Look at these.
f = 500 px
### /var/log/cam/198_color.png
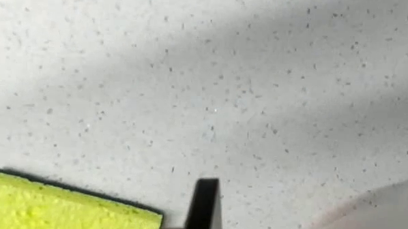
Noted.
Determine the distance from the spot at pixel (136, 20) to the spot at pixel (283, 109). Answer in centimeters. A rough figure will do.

approximately 11 centimetres

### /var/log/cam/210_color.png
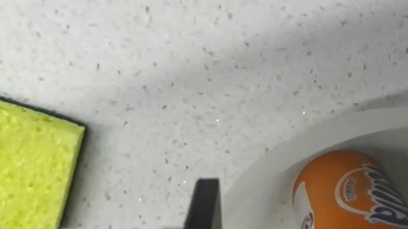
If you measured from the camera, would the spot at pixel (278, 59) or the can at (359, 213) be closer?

the can at (359, 213)

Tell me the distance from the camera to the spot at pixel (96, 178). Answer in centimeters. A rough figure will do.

approximately 29 centimetres

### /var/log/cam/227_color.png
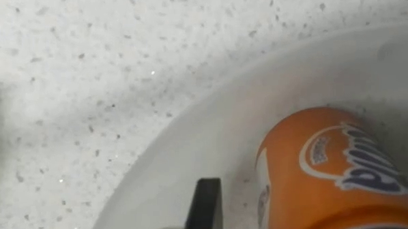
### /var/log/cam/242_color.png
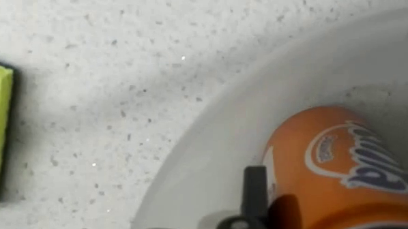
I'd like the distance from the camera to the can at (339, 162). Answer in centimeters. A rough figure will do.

approximately 15 centimetres

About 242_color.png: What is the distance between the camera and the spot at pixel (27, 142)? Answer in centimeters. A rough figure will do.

approximately 23 centimetres

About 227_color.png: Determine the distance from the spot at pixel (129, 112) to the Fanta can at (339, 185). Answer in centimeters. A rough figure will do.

approximately 11 centimetres

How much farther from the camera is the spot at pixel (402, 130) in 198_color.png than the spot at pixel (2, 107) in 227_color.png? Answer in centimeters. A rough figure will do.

10 centimetres

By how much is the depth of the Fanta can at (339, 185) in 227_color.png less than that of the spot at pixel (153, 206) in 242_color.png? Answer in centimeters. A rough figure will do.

10 centimetres

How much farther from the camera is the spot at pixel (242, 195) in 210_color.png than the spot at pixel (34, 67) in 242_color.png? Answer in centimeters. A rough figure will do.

4 centimetres

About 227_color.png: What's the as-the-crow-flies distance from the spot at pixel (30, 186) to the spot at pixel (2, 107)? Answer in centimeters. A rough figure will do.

approximately 4 centimetres

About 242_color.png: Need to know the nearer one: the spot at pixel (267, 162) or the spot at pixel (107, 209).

the spot at pixel (267, 162)

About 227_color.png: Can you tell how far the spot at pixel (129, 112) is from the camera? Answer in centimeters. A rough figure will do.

approximately 22 centimetres

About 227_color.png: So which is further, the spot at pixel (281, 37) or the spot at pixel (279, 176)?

the spot at pixel (281, 37)

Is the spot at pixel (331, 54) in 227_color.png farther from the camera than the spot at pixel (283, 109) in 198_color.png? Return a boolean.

false

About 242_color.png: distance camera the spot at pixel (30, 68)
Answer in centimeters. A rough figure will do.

approximately 22 centimetres

